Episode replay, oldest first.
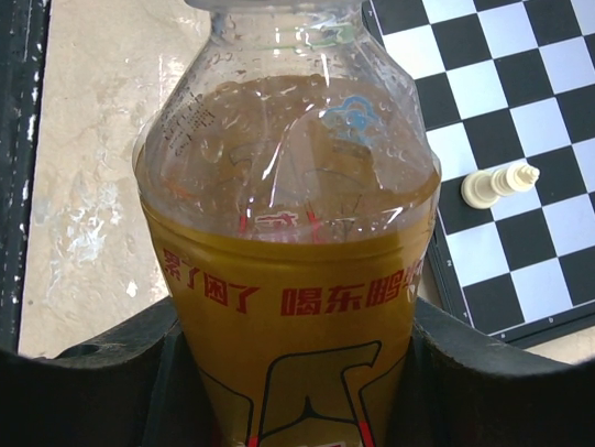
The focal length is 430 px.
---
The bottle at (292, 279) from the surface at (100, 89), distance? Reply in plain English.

I get 0.29 meters.

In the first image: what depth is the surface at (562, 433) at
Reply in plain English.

0.04 meters or so.

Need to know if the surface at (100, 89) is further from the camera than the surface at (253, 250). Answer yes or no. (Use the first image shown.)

yes

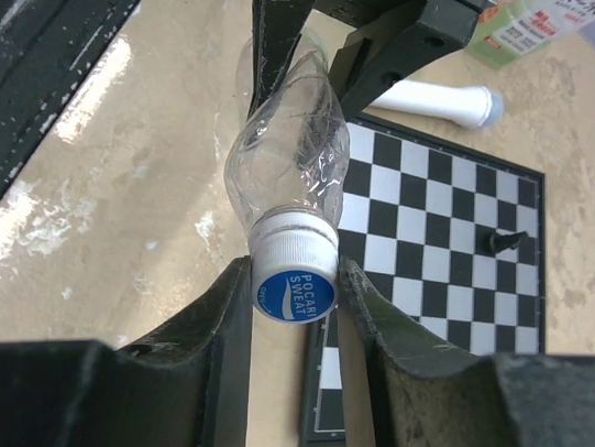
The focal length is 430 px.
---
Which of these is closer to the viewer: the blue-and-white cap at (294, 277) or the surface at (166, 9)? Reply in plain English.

The blue-and-white cap at (294, 277).

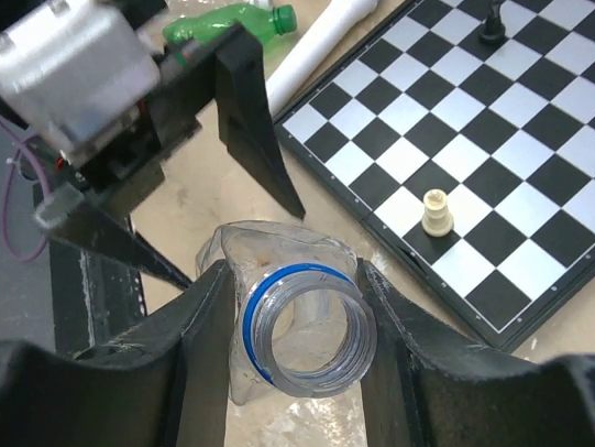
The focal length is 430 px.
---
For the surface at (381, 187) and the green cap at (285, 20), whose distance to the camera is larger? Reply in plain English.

The green cap at (285, 20) sits farther back.

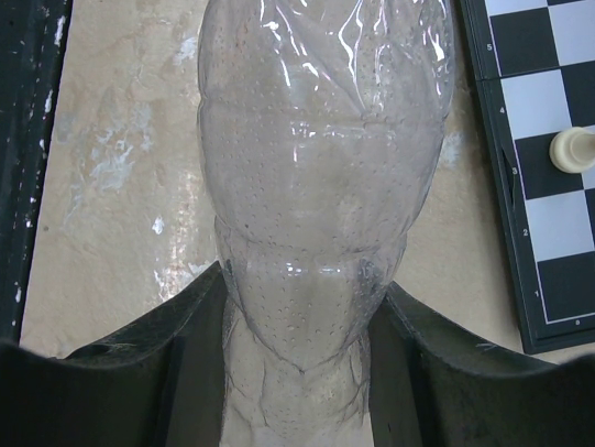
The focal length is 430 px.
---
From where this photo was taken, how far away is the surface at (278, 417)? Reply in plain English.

It's roughly 0.10 meters from the lens.

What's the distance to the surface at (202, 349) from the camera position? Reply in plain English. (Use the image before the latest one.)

Somewhere near 0.09 meters.

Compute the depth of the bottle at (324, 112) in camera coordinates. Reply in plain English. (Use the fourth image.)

It's about 0.08 meters away.

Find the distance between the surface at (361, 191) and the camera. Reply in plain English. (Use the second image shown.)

It's about 0.42 meters away.

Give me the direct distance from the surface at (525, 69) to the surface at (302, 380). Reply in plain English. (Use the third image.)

Roughly 0.39 meters.

